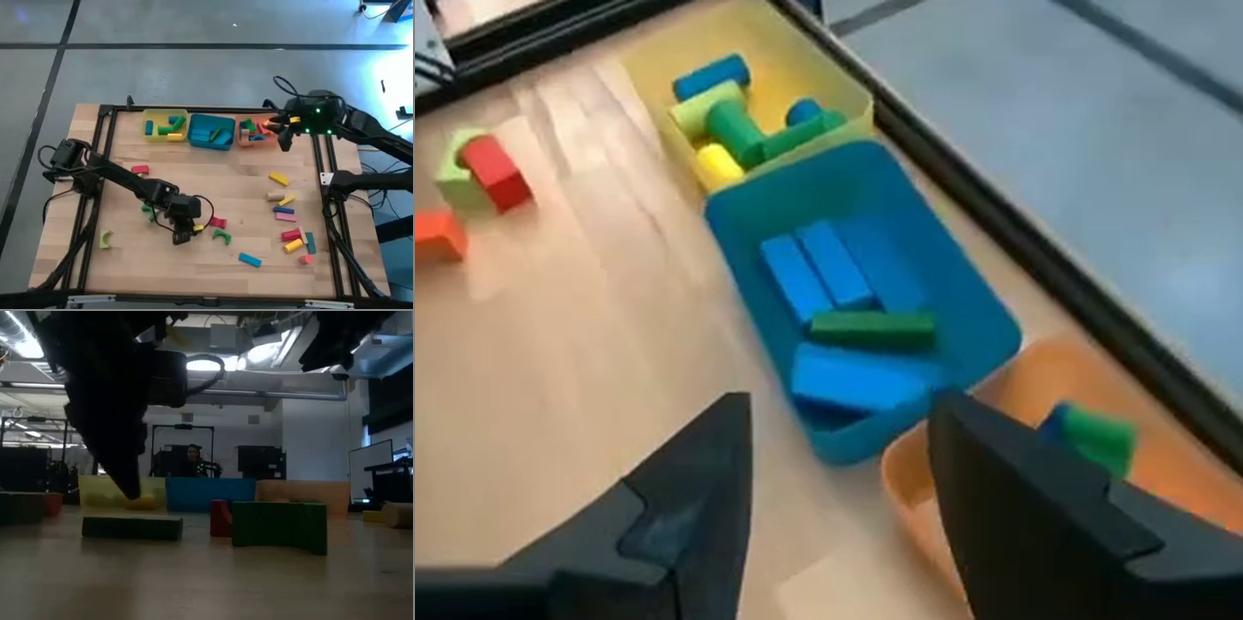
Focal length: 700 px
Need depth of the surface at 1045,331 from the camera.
439mm
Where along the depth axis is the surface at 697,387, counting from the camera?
439mm
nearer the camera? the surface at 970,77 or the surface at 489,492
The surface at 489,492
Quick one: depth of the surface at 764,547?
379mm
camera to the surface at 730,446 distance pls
84mm
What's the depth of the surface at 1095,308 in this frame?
432mm
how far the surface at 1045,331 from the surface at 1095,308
31mm
